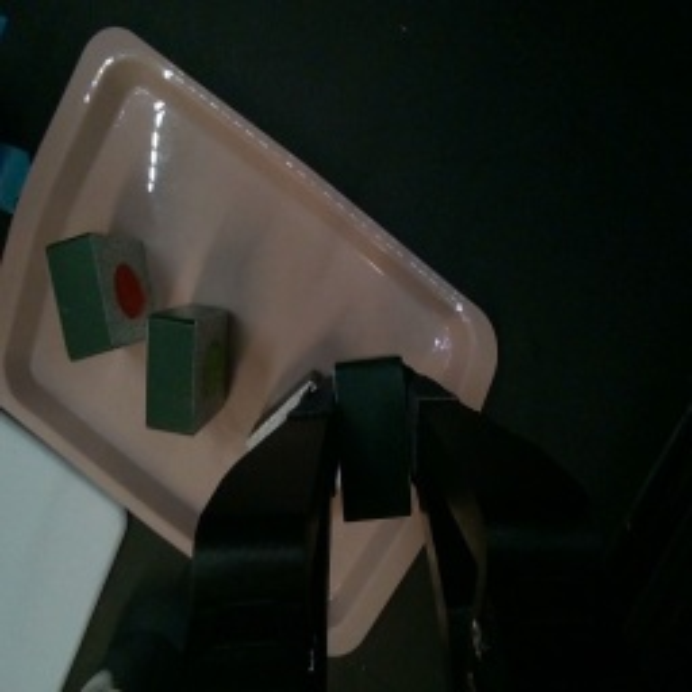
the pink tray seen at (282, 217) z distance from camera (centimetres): 21
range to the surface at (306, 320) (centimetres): 21
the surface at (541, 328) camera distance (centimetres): 20
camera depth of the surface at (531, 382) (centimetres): 21
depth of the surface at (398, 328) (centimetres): 21
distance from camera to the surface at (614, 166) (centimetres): 20
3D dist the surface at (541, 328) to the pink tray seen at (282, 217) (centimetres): 13
